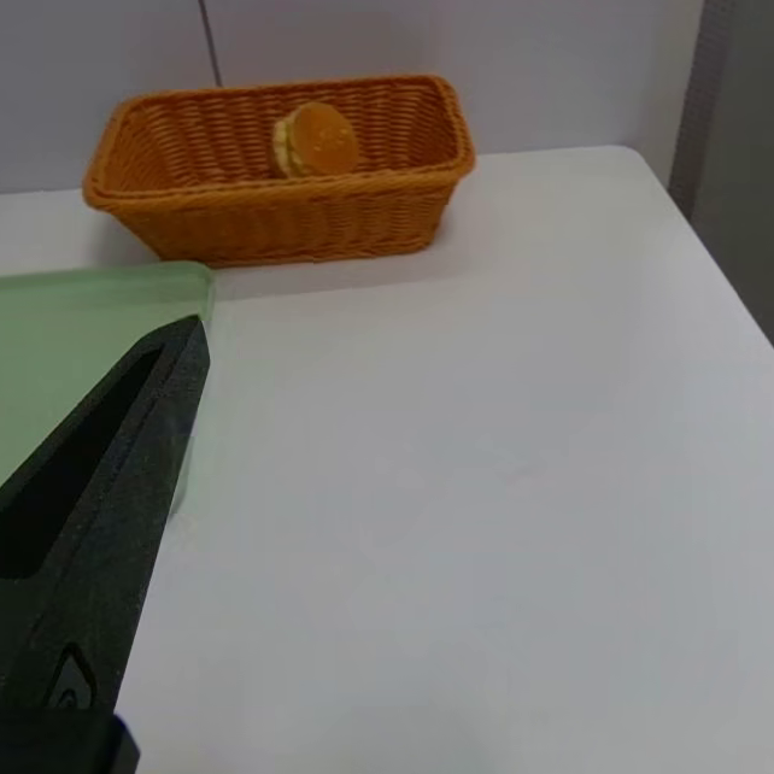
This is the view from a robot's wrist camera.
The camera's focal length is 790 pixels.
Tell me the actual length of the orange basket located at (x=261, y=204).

0.287 m

